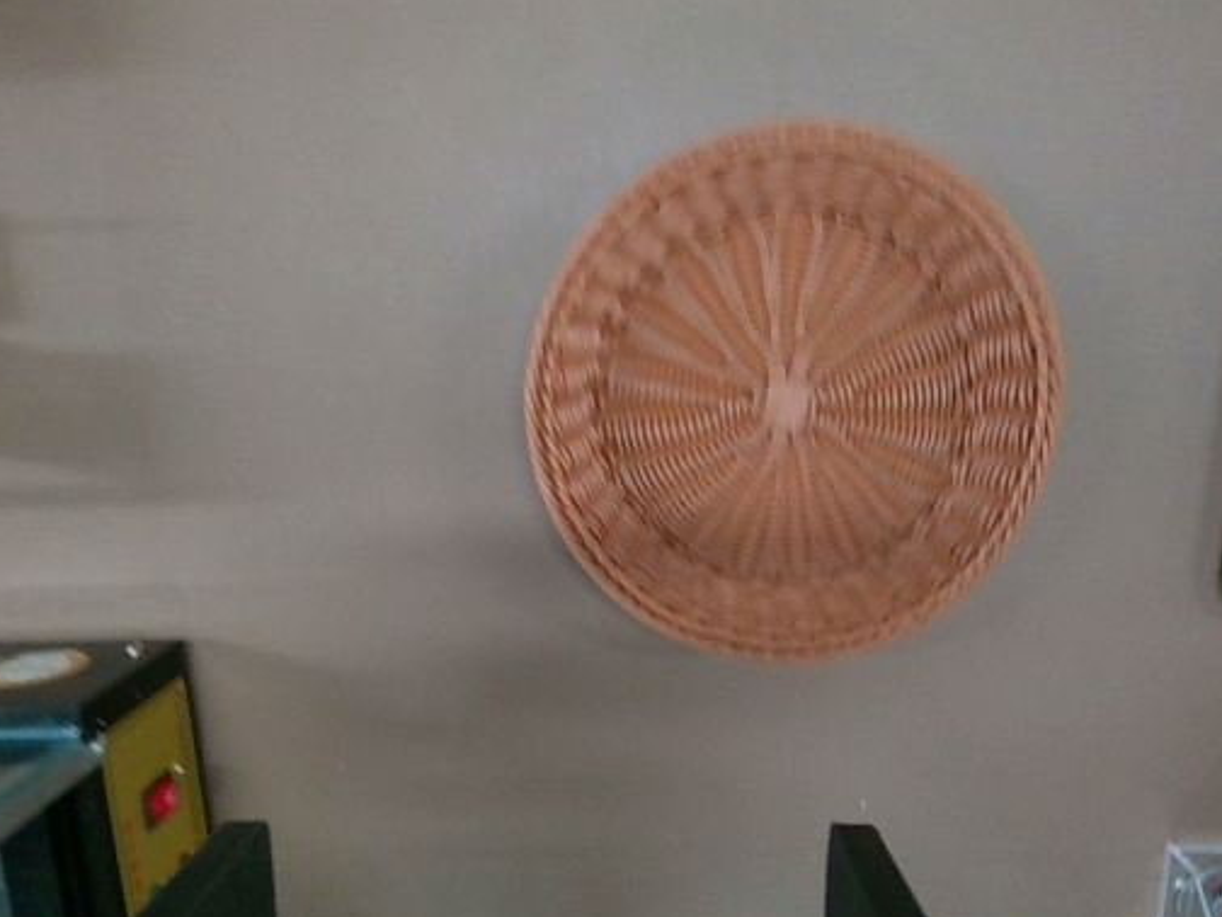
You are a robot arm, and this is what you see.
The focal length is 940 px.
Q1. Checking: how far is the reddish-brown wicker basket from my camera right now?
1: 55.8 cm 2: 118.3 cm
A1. 1

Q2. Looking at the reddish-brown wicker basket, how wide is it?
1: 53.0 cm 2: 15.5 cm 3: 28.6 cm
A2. 3

